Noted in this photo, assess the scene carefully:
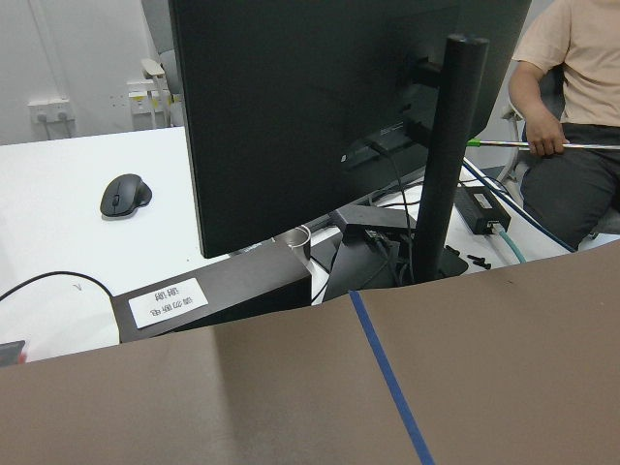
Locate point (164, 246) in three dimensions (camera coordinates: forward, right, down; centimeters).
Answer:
(69.8, -22.9, 2.4)

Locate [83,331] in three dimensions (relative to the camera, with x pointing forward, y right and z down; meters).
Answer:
(0.566, -0.288, 0.128)

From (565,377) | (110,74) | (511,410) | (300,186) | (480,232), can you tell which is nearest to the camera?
(511,410)

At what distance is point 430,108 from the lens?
0.561 m

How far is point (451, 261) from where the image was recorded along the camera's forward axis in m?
0.662

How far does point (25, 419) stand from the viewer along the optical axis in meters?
0.365

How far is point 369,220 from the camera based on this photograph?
2.151 feet

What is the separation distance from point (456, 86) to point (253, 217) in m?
0.245

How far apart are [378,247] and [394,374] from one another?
9.76 inches

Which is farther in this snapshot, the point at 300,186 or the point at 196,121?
the point at 300,186

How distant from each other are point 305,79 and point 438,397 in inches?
12.03

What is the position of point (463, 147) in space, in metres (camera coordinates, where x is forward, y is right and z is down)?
(0.488, 0.166, -0.091)

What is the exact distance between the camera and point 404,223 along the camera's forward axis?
0.681 m

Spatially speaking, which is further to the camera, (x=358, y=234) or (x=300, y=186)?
(x=358, y=234)

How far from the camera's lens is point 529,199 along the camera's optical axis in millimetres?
1303

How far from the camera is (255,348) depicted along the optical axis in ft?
1.389

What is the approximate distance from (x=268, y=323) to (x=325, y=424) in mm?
118

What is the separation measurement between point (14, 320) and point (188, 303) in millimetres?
254

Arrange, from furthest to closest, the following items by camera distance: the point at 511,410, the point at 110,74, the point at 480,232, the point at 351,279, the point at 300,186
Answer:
the point at 110,74 → the point at 480,232 → the point at 351,279 → the point at 300,186 → the point at 511,410

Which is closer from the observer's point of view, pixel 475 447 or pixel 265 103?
pixel 475 447

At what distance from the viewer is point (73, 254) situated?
68.1 cm

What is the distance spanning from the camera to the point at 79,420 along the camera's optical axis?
0.365 m

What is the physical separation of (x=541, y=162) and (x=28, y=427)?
139.8 centimetres
